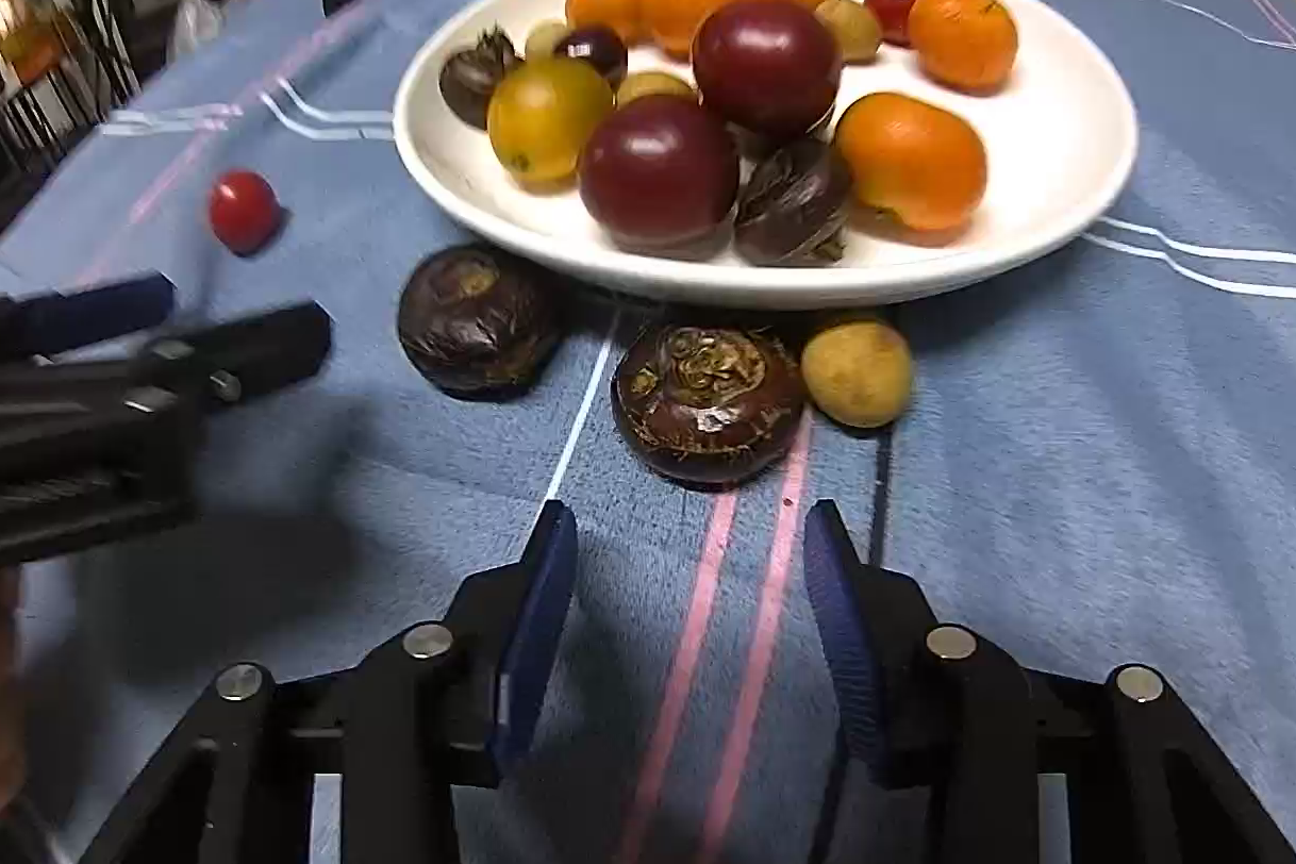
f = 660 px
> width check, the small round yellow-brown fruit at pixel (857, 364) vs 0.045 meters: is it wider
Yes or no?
no
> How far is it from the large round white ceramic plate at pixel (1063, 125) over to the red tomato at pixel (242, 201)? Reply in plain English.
Taking depth into account, the large round white ceramic plate at pixel (1063, 125) and the red tomato at pixel (242, 201) are 0.294 meters apart.
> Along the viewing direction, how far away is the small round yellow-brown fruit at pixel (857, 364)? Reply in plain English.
As far as I can tell, the small round yellow-brown fruit at pixel (857, 364) is 0.132 meters from the camera.
